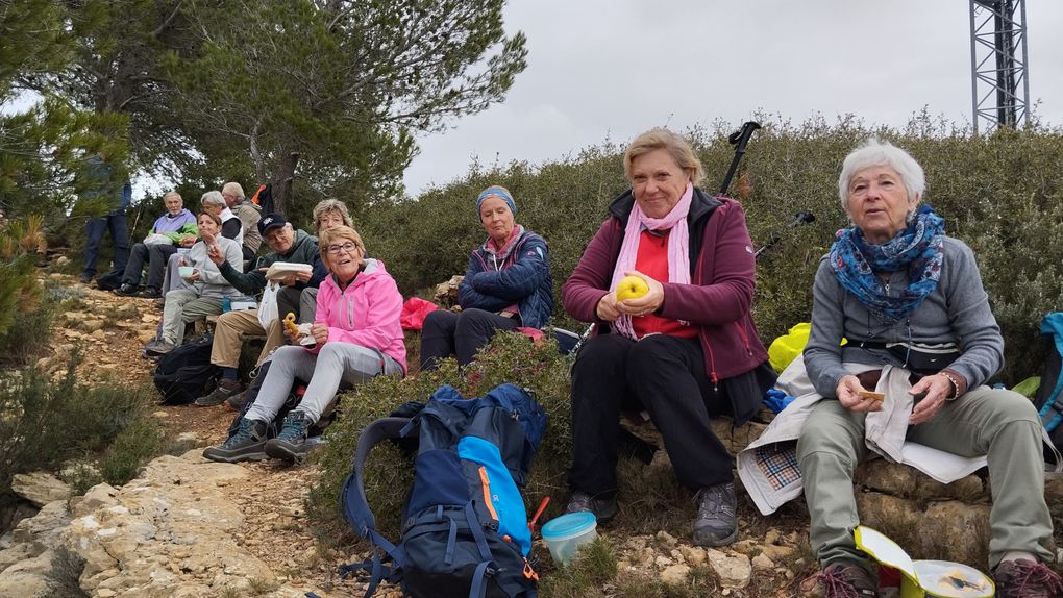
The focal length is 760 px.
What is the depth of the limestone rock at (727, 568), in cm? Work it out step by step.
Opposite edges: (708, 563), (751, 564)
Real size ~ 15.9 cm
Apparent size = sqrt((751 - 708)**2 + (564 - 563)**2) = 43 px
Distance = focal length * real size / apparent size = 760 * 15.9 / 43 = 281.0 cm
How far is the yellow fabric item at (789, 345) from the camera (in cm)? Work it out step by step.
Opposite edges: (769, 363), (810, 323)
Real size ~ 30.7 cm
Apparent size = sqrt((810 - 769)**2 + (363 - 323)**2) = 57 px
Distance = focal length * real size / apparent size = 760 * 30.7 / 57 = 409.3 cm
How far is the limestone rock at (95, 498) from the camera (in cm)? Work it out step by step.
Opposite edges: (71, 509), (118, 490)
Real size ~ 27.5 cm
Apparent size = sqrt((118 - 71)**2 + (509 - 490)**2) = 51 px
Distance = focal length * real size / apparent size = 760 * 27.5 / 51 = 409.8 cm
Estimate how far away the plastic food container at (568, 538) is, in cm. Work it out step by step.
Opposite edges: (544, 545), (596, 518)
Real size ~ 22.6 cm
Apparent size = sqrt((596 - 544)**2 + (545 - 518)**2) = 59 px
Distance = focal length * real size / apparent size = 760 * 22.6 / 59 = 291.1 cm
